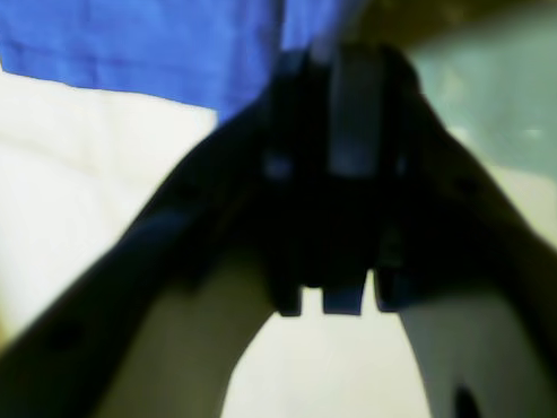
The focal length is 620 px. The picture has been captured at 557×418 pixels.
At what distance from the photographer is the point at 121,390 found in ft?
0.21

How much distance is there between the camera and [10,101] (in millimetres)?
342

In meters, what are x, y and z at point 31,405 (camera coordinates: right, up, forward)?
(-0.022, -0.018, 0.061)

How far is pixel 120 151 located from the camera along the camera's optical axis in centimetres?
30.8

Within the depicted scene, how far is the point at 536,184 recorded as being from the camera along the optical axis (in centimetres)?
19.7

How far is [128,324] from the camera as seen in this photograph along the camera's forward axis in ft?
0.23

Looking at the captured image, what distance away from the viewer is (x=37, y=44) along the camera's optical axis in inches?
11.69

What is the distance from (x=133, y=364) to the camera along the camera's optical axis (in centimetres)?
6.7

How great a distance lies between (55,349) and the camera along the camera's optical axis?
6.7cm

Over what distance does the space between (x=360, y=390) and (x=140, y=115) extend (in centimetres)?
16.3

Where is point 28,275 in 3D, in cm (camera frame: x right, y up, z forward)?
(-16.8, -4.3, 44.0)

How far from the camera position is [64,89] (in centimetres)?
30.8

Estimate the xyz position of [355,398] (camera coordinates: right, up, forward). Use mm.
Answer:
(37, -89, 300)
